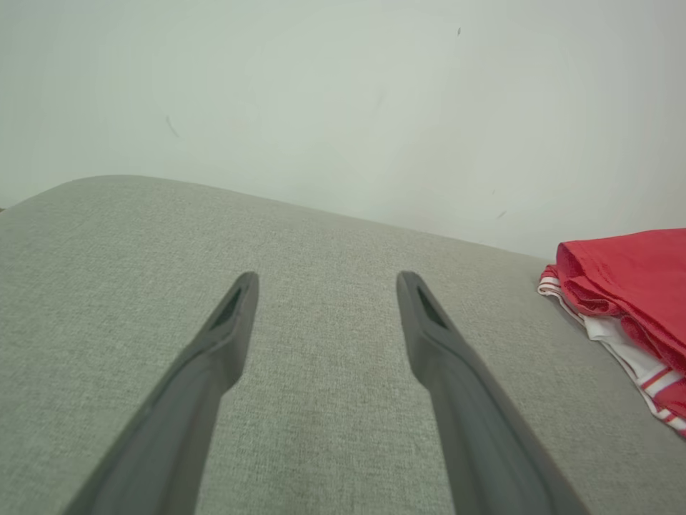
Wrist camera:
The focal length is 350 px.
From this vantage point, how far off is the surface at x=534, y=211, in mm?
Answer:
About 585 mm
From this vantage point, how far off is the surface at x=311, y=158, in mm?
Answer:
About 524 mm
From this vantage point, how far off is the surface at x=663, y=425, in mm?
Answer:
About 231 mm
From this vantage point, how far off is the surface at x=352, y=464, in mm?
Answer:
About 163 mm
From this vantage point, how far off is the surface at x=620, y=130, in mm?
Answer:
About 523 mm
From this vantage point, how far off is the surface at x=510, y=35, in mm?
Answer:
About 457 mm
